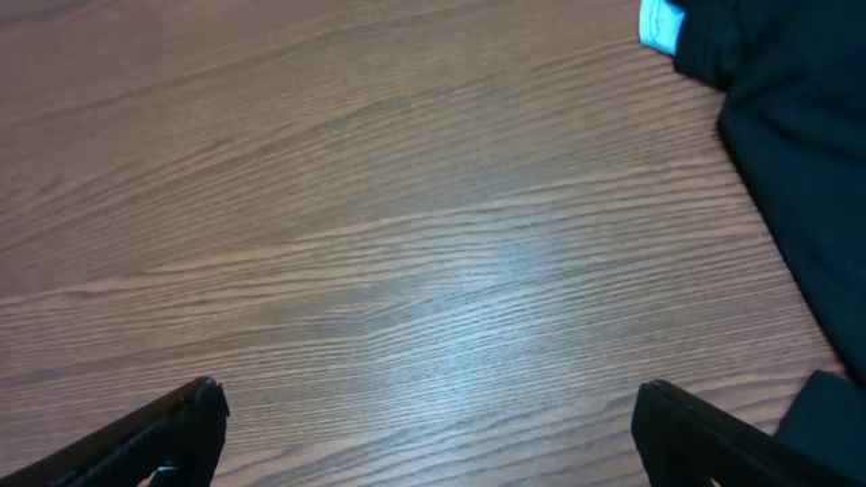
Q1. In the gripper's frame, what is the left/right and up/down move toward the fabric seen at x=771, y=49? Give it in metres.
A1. 0.24 right / 0.07 up

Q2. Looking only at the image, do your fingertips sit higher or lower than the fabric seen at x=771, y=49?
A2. lower

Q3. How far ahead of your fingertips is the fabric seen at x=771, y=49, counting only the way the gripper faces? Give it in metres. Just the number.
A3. 0.26

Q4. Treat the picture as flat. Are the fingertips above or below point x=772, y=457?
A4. above

